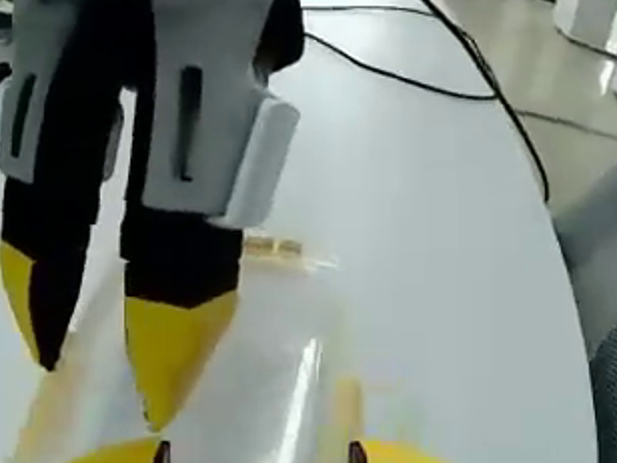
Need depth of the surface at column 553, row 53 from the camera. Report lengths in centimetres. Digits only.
261.0
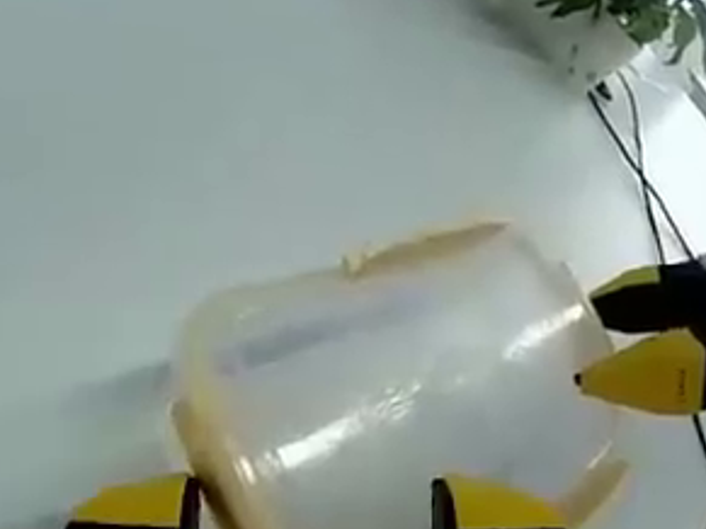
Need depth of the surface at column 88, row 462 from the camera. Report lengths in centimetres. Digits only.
14.9
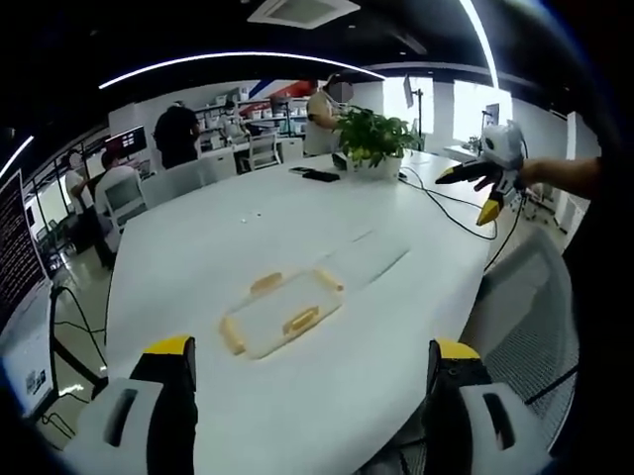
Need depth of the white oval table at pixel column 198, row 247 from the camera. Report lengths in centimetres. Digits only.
48.6
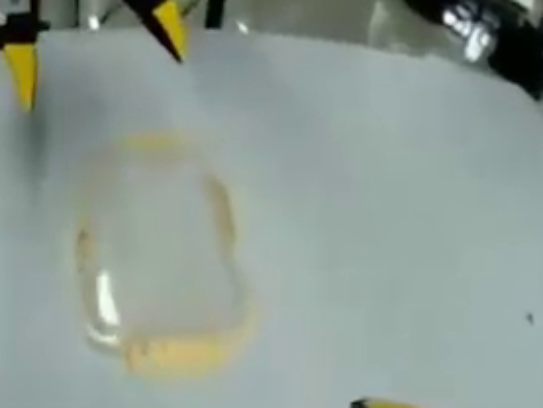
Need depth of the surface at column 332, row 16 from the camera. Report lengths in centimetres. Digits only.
305.7
